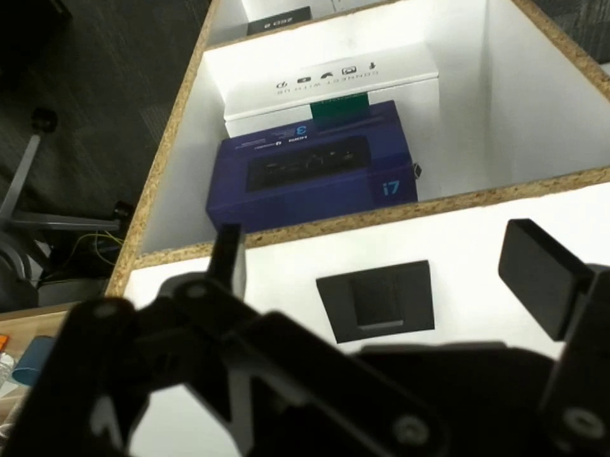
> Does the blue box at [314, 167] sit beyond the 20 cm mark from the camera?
Yes
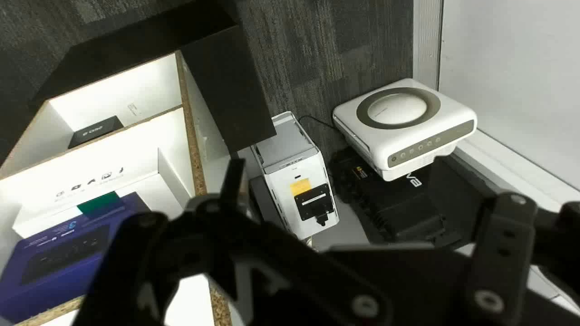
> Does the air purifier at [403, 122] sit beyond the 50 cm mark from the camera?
Yes
